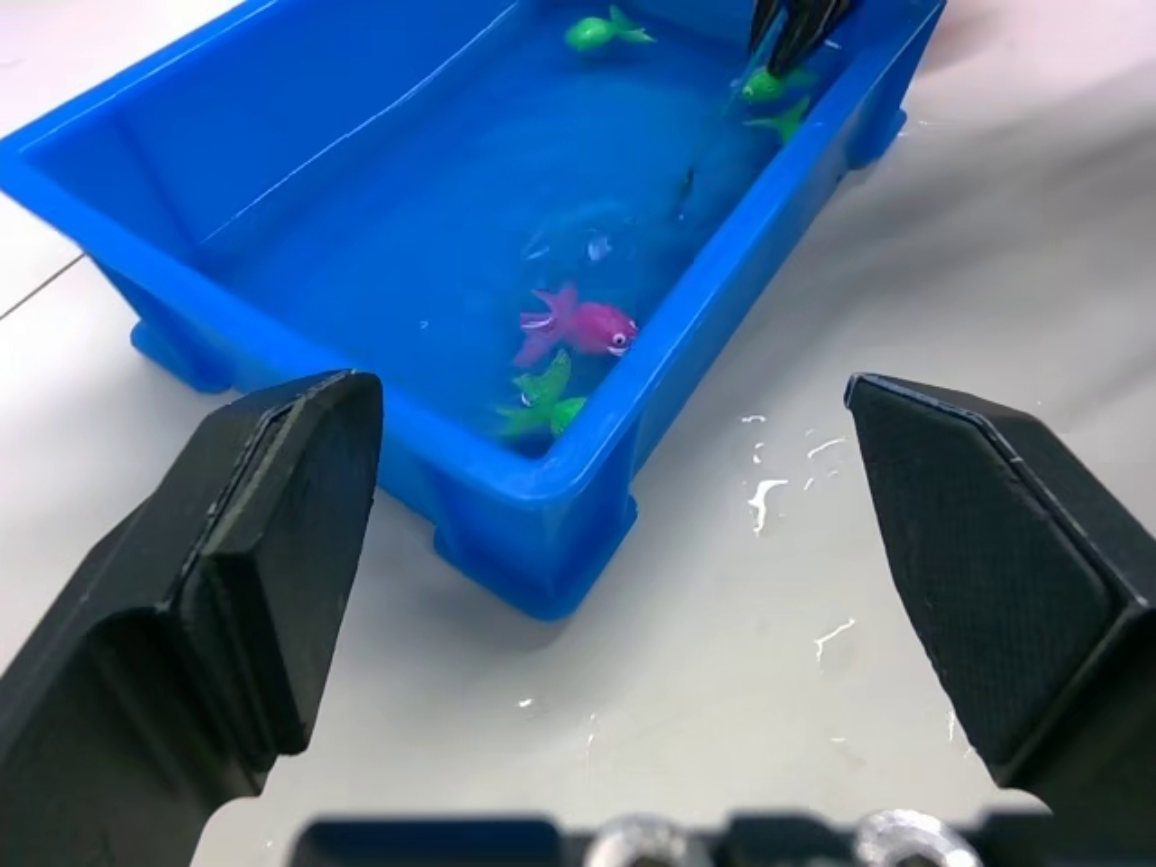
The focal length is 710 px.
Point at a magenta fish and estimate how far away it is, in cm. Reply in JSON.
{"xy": [596, 329], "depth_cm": 23.8}
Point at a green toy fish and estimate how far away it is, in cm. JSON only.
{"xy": [544, 389], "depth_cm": 22.9}
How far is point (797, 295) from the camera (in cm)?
26.7
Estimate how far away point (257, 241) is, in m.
0.259
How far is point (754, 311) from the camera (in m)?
0.261
